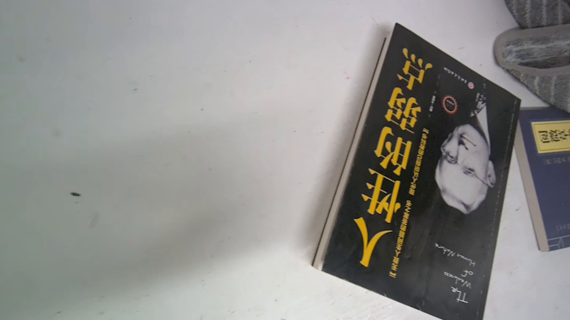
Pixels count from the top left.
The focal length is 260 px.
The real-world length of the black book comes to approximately 21.0cm.
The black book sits 21.4cm from the camera.
